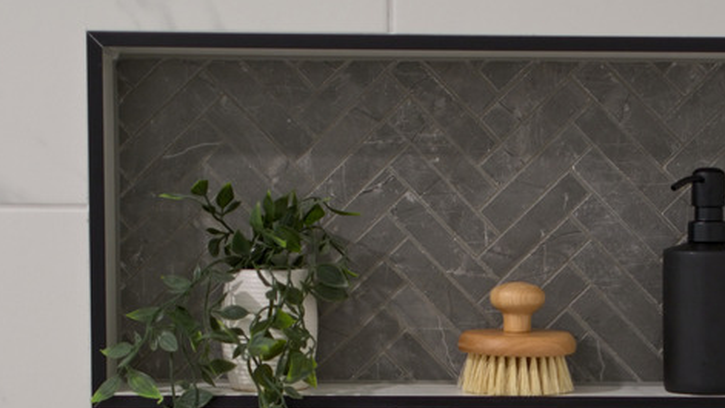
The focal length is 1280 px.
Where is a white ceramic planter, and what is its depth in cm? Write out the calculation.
Pixel: (254, 302)
Edges: (239, 390), (274, 270)
Size in pixels = √((274 − 239)² + (390 − 270)²) = 125 px
True size ≈ 9.9 cm
Depth = focal length × true size ÷ size in pixels = 1280 × 9.9 ÷ 125 = 101.4 cm
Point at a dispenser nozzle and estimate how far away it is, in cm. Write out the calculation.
Pixel: (707, 205)
Edges: (704, 168), (710, 242)
Size in pixels = √((710 − 704)² + (242 − 168)²) = 74 px
True size ≈ 5.9 cm
Depth = focal length × true size ÷ size in pixels = 1280 × 5.9 ÷ 74 = 102.1 cm
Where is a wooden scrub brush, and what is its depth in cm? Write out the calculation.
Pixel: (516, 350)
Edges: (511, 394), (522, 284)
Size in pixels = √((522 − 511)² + (394 − 284)²) = 111 px
True size ≈ 8.8 cm
Depth = focal length × true size ÷ size in pixels = 1280 × 8.8 ÷ 111 = 101.5 cm
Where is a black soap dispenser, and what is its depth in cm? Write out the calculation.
Pixel: (707, 297)
Edges: (705, 393), (707, 168)
Size in pixels = √((707 − 705)² + (393 − 168)²) = 225 px
True size ≈ 17.9 cm
Depth = focal length × true size ÷ size in pixels = 1280 × 17.9 ÷ 225 = 101.8 cm
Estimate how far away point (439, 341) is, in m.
1.091
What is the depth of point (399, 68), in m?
1.084
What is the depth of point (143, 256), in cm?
108.1
